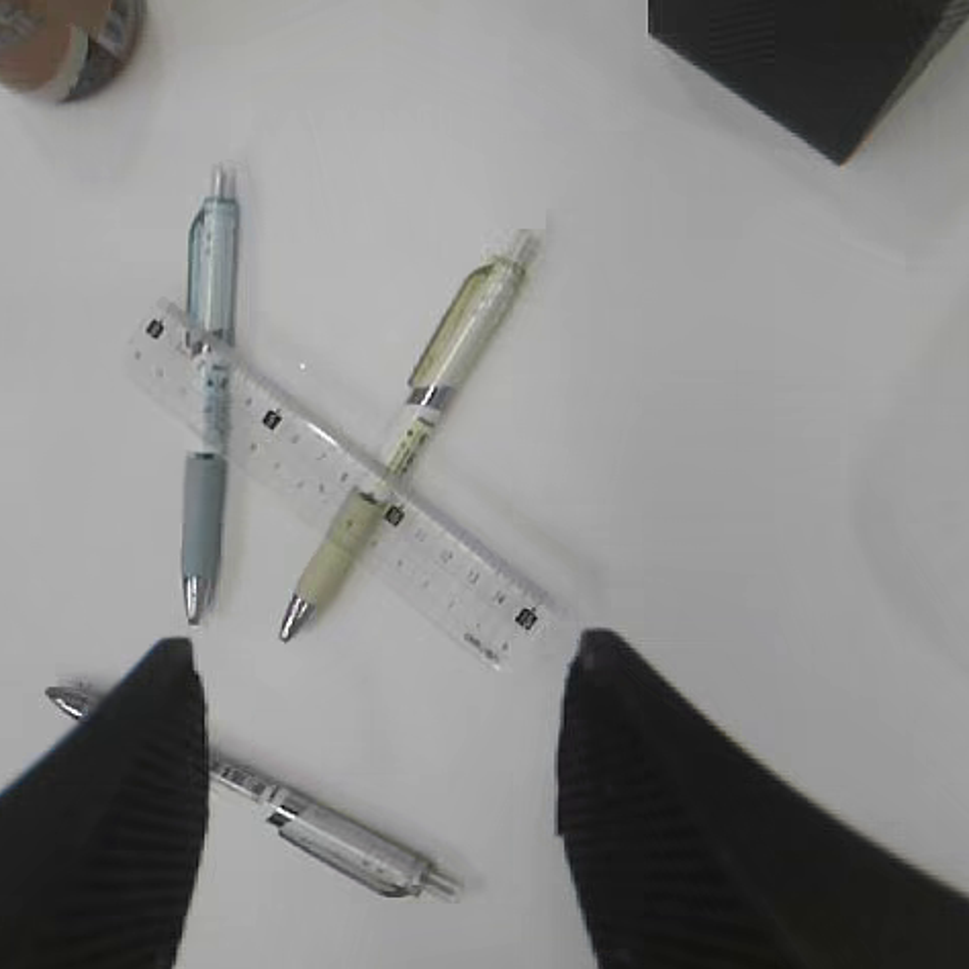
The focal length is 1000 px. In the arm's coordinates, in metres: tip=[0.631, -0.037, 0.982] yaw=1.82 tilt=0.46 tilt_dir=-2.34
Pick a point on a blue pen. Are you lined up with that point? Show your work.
Blue pen: at (203, 518)
Spot straight below the gripper: (521, 507)
Gap right in the image: about -0.103 m
Gap up in the image: about -0.005 m
Image right, in the arm's axes = (cos(yaw), sin(yaw)) = (cos(1.82), sin(1.82)) = (-0.247, 0.969)
Image up, in the arm's axes = (-sin(yaw), cos(yaw)) = (-0.969, -0.247)
Move = gap right * image right + gap up * image up = -0.103 * (-0.247, 0.969) + (-0.005) * (-0.969, -0.247) = (0.030, -0.099) m
Target = tip + move = (0.631, -0.037) + (0.030, -0.099) = (0.661, -0.136) m
Distance to move = sqrt(0.030^2 + (-0.099)^2) = 0.103 m
Lined up (within 0.02 m)? 0.103 >= 0.02, so no
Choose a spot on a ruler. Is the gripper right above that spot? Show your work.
Ruler: at (344, 489)
Spot straight below the gripper: (521, 507)
Gap right in the image: about -0.056 m
Gap up in the image: about 0.005 m
Image right, in the arm's axes = (cos(yaw), sin(yaw)) = (cos(1.82), sin(1.82)) = (-0.247, 0.969)
Image up, in the arm's axes = (-sin(yaw), cos(yaw)) = (-0.969, -0.247)
Move = gap right * image right + gap up * image up = -0.056 * (-0.247, 0.969) + 0.005 * (-0.969, -0.247) = (0.009, -0.055) m
Target = tip + move = (0.631, -0.037) + (0.009, -0.055) = (0.640, -0.092) m
Distance to move = sqrt(0.009^2 + (-0.055)^2) = 0.056 m
Lined up (within 0.02 m)? 0.056 >= 0.02, so no
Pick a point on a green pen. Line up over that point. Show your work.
Green pen: at (393, 438)
Spot straight below the gripper: (521, 507)
Gap right in the image: about -0.041 m
Gap up in the image: about 0.022 m
Image right, in the arm's axes = (cos(yaw), sin(yaw)) = (cos(1.82), sin(1.82)) = (-0.247, 0.969)
Image up, in the arm's axes = (-sin(yaw), cos(yaw)) = (-0.969, -0.247)
Move = gap right * image right + gap up * image up = -0.041 * (-0.247, 0.969) + 0.022 * (-0.969, -0.247) = (-0.011, -0.045) m
Target = tip + move = (0.631, -0.037) + (-0.011, -0.045) = (0.620, -0.082) m
Distance to move = sqrt((-0.011)^2 + (-0.045)^2) = 0.046 m
Already lined up (within 0.02 m)? 0.046 >= 0.02, so no
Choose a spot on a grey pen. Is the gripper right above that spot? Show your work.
Grey pen: at (324, 828)
Spot straight below the gripper: (521, 507)
Gap right in the image: about -0.061 m
Gap up in the image: about -0.102 m
Image right, in the arm's axes = (cos(yaw), sin(yaw)) = (cos(1.82), sin(1.82)) = (-0.247, 0.969)
Image up, in the arm's axes = (-sin(yaw), cos(yaw)) = (-0.969, -0.247)
Move = gap right * image right + gap up * image up = -0.061 * (-0.247, 0.969) + (-0.102) * (-0.969, -0.247) = (0.114, -0.034) m
Target = tip + move = (0.631, -0.037) + (0.114, -0.034) = (0.745, -0.071) m
Distance to move = sqrt(0.114^2 + (-0.034)^2) = 0.119 m
Lined up (within 0.02 m)? 0.119 >= 0.02, so no
